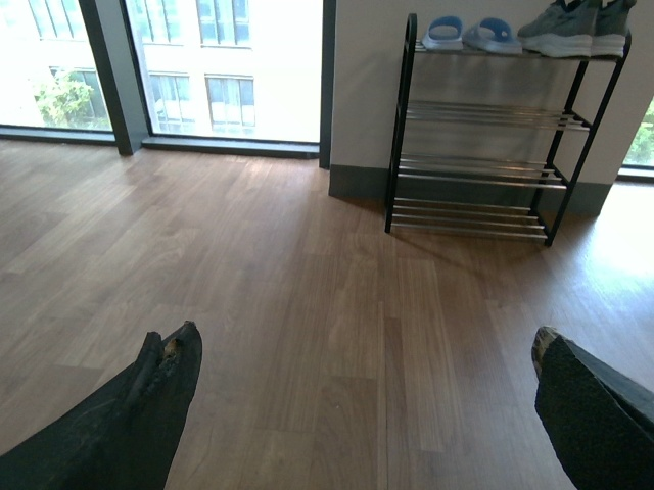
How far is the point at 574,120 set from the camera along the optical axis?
3.709 ft

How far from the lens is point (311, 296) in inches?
36.55

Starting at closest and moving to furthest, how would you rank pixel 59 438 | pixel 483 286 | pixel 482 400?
pixel 59 438 → pixel 482 400 → pixel 483 286

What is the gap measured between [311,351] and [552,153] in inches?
37.15

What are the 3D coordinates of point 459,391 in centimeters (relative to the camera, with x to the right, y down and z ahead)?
(23.4, 24.8, 71.6)

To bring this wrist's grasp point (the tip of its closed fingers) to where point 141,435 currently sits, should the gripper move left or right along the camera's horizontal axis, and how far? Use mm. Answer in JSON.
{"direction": "left", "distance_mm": 42}

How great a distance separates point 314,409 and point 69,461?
0.670m

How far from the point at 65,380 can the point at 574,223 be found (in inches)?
52.96

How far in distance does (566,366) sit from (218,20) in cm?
181.5

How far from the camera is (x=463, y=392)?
714mm

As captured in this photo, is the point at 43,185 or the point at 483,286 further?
the point at 43,185

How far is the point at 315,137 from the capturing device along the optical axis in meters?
1.763

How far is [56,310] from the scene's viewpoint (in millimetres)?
891

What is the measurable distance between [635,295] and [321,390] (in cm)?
76.2

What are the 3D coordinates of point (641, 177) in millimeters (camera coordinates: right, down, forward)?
(1126, -265, 1444)

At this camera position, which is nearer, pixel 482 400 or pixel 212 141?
pixel 482 400

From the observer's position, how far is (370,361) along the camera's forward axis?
2.520ft

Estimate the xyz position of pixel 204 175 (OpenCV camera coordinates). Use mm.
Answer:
(-460, -288, 1543)

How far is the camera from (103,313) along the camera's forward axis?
88.3 centimetres

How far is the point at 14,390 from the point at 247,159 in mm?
1169

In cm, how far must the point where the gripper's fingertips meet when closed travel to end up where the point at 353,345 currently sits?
72.1

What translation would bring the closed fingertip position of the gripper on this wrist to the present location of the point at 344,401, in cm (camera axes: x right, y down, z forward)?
(2.3, 23.7, 59.6)

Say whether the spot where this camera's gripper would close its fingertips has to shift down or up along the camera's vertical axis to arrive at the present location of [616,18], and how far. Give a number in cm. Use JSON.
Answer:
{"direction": "up", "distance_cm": 48.9}

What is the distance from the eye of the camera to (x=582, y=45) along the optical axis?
0.848 meters

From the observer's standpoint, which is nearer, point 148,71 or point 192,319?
point 192,319

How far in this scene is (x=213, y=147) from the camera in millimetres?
1746

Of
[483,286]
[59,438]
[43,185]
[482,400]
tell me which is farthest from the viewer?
[43,185]
